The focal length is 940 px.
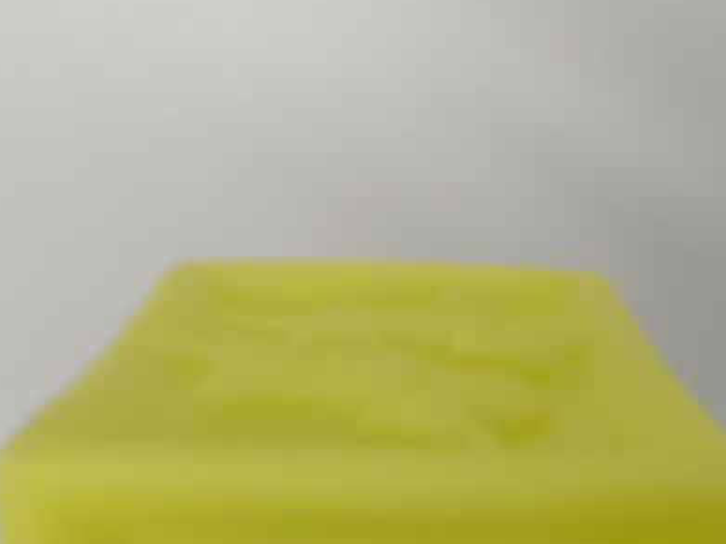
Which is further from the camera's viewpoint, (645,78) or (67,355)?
(67,355)

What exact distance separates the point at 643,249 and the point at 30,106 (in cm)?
20.0

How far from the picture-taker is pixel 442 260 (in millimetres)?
306

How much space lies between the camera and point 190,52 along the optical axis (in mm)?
292

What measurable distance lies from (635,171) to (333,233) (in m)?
0.099

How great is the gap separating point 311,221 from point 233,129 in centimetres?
3.8

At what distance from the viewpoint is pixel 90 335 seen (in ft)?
1.042

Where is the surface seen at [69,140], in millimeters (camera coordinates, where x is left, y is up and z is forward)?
(92, 42, 300)

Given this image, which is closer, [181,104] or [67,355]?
[181,104]

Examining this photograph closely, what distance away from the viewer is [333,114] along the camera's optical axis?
0.295m

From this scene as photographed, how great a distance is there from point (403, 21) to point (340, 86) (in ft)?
0.090

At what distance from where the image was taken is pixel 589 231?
0.993 ft

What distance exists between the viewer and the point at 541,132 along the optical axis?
295 millimetres

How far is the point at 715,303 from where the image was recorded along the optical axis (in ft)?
1.010

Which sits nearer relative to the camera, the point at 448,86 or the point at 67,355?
the point at 448,86

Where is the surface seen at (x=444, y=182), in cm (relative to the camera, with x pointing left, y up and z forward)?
(-2.6, 2.9, 30.0)

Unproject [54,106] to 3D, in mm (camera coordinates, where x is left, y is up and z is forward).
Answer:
(96, 52, 298)

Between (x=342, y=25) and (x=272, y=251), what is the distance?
7.5 cm

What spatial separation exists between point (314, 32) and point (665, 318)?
0.482 ft

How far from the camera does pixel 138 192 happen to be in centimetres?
30.4

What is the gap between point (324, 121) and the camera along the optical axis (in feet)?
0.971
